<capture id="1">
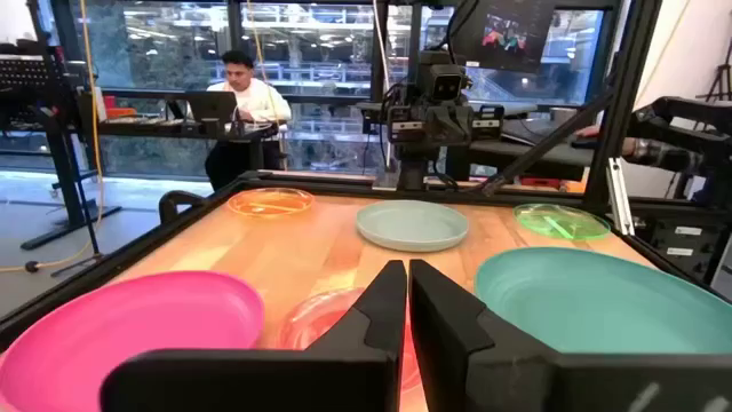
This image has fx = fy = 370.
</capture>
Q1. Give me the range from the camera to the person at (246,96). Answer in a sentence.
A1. Looking through the camera, the person at (246,96) is about 252 cm away.

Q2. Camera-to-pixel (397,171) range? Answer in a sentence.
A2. The range from the camera to pixel (397,171) is 85 cm.

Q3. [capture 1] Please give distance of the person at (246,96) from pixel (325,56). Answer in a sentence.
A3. From the person at (246,96) to pixel (325,56) it is 90 cm.

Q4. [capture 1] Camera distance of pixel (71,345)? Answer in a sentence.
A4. The distance from the camera to pixel (71,345) is 32 cm.

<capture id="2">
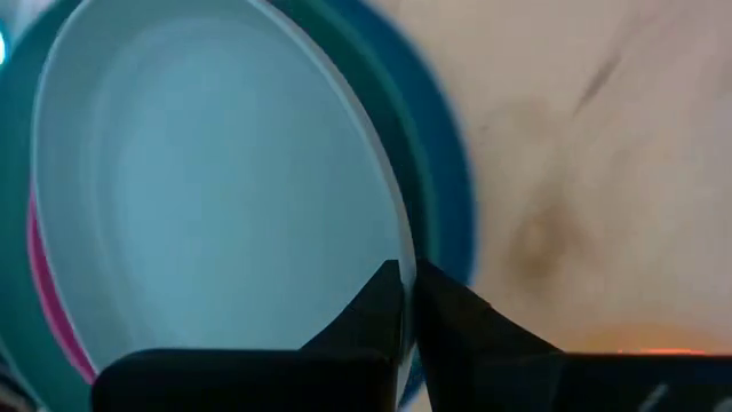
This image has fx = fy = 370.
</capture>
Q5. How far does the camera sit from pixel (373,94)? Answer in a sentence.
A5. Judging by eye, pixel (373,94) is 15 cm from the camera.

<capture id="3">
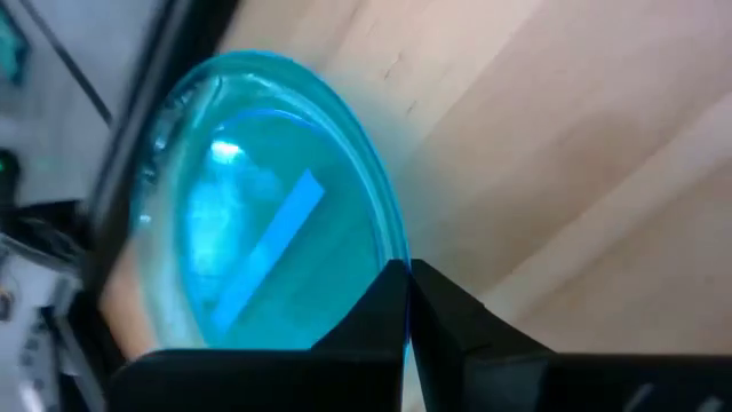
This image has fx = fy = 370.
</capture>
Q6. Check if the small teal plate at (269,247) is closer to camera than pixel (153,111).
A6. yes

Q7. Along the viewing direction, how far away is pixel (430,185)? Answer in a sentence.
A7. The scene depth at pixel (430,185) is 12 cm.

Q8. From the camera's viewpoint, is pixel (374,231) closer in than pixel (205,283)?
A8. yes

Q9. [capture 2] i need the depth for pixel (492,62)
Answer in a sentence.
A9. Seen from the camera, pixel (492,62) lies at a depth of 18 cm.

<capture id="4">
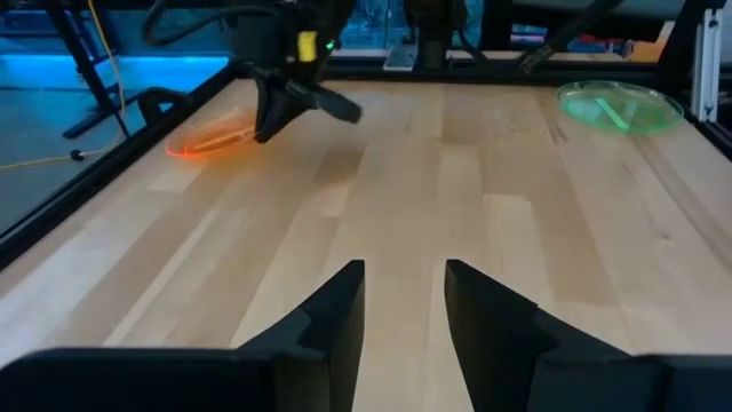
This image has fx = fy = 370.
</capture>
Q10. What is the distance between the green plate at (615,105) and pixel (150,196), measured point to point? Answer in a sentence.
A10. The green plate at (615,105) and pixel (150,196) are 62 cm apart.

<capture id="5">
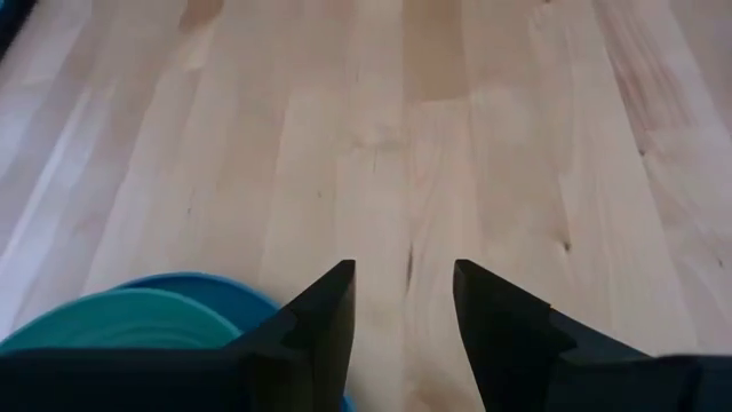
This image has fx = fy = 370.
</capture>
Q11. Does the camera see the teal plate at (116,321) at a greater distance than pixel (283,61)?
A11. no

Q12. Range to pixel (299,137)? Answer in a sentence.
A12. Seen from the camera, pixel (299,137) lies at a depth of 28 cm.

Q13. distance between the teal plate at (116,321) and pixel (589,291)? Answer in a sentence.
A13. The Euclidean distance from the teal plate at (116,321) to pixel (589,291) measures 26 cm.

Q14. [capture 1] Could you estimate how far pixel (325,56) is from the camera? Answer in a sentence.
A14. The range from the camera to pixel (325,56) is 309 cm.

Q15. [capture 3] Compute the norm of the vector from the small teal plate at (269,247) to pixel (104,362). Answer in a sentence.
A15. Pixel (104,362) lies at a distance from the small teal plate at (269,247) of about 16 cm.

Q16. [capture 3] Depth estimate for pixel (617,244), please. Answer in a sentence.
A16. The range from the camera to pixel (617,244) is 10 cm.

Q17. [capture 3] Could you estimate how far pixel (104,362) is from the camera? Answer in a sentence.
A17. Measured from the camera, pixel (104,362) is 23 cm away.

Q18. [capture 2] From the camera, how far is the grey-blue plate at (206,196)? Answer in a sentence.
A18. Seen from the camera, the grey-blue plate at (206,196) lies at a depth of 15 cm.

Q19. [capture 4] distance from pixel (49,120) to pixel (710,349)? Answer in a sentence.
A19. The direct distance between pixel (49,120) and pixel (710,349) works out to 360 cm.

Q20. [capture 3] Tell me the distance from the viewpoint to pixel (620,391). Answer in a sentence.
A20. Relative to the camera, pixel (620,391) sits at a depth of 4 cm.

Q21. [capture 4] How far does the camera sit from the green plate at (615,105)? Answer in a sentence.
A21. From the lens, the green plate at (615,105) is about 52 cm away.

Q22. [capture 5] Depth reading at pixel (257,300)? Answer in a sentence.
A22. The distance between the lens and pixel (257,300) is 21 cm.

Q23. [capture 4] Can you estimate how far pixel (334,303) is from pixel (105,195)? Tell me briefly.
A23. Straight-line distance, pixel (105,195) to pixel (334,303): 45 cm.

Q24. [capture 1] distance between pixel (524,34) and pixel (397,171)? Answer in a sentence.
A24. Taking depth into account, pixel (524,34) and pixel (397,171) are 67 cm apart.

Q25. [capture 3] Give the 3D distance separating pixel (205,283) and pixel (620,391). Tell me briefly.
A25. Straight-line distance, pixel (205,283) to pixel (620,391): 18 cm.

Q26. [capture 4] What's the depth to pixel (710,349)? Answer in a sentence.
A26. Pixel (710,349) appears at a camera distance of 25 cm.

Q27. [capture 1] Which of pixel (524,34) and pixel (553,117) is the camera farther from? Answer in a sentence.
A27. Of the pair pixel (524,34) and pixel (553,117), the one farther out is pixel (553,117).

